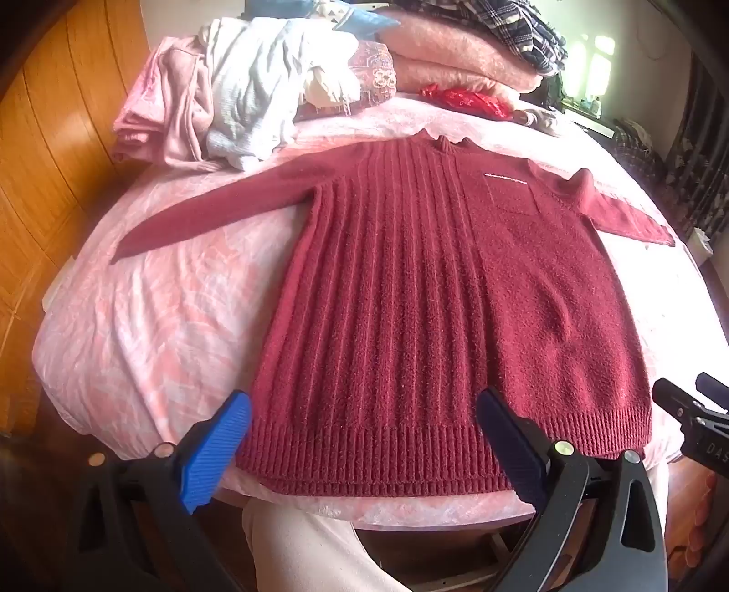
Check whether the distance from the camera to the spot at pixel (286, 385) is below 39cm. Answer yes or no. Yes
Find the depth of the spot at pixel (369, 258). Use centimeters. 31.3cm or so.
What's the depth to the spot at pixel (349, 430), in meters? Depth: 0.216m.
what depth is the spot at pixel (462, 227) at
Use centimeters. 34.3cm or so.
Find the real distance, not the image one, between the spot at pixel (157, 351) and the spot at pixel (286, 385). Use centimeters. ~18.1cm
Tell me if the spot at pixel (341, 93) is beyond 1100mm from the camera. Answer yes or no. No
